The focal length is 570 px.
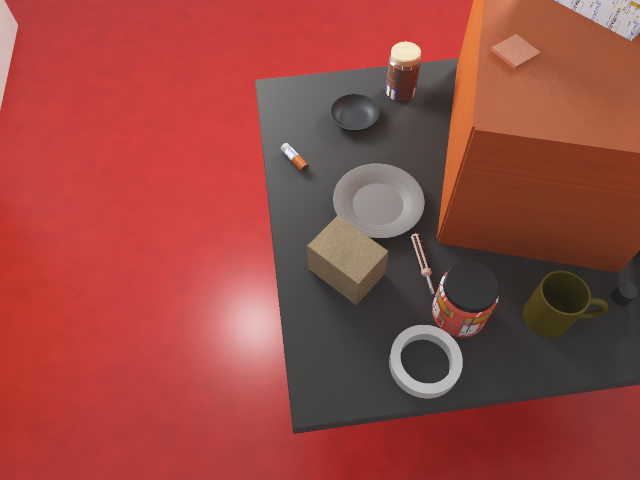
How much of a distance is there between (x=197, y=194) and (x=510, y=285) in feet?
3.691

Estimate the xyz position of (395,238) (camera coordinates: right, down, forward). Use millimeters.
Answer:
(128, -3, 970)

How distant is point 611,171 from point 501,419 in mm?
864

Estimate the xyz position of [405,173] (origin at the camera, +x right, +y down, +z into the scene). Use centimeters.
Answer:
(15.3, -11.9, 102.0)

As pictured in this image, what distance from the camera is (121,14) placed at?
88.16 inches

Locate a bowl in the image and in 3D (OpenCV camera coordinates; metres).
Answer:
[354,112], at (0.067, -0.249, 1.116)

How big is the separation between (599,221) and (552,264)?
13.2 centimetres

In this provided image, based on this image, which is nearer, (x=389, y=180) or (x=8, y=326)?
(x=389, y=180)

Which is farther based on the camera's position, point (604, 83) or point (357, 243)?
point (357, 243)

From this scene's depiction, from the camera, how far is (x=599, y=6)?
809 millimetres

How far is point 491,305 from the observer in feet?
2.620

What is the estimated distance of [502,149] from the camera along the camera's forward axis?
74.5 cm

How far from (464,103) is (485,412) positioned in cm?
85.8

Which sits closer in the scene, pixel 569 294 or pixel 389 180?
pixel 569 294

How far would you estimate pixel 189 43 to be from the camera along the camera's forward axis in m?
2.146

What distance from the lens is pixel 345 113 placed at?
111.5 cm

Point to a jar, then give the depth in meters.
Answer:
[465, 298], 0.798 meters

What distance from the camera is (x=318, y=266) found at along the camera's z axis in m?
0.904

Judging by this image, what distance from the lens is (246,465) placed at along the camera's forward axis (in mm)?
1367
